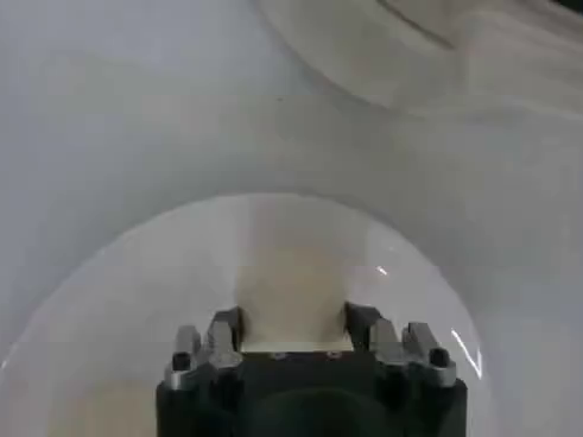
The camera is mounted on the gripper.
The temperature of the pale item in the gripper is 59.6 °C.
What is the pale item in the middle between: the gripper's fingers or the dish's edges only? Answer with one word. Fingers
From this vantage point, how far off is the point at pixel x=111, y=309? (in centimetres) 21.3
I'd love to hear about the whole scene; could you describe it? A black gripper with grey metallic parts reaches in from the bottom and has a pale, cream-coloured item between its fingers. Below it is a round, shiny white dish, with another cream-coloured shape at the lower left. The surface around it is whitish, and another pale, rounded object sits at the upper right.
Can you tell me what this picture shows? A dark robot gripper is holding a pale, soft-looking item over a round white dish on a light surface.
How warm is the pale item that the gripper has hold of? It is 59.6 °C.
